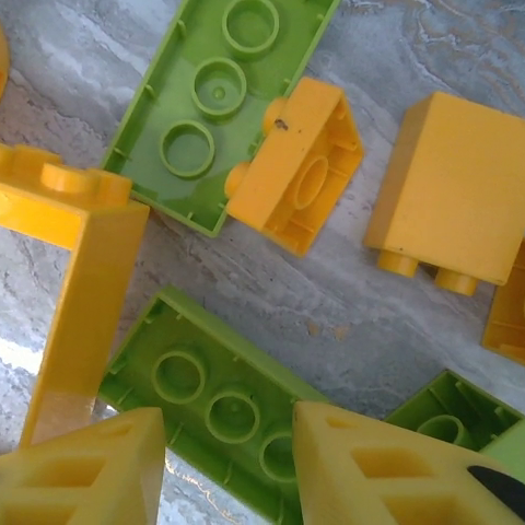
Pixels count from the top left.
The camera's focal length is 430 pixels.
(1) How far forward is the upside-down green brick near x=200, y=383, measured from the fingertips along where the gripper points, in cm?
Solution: Roughly 0.8 centimeters
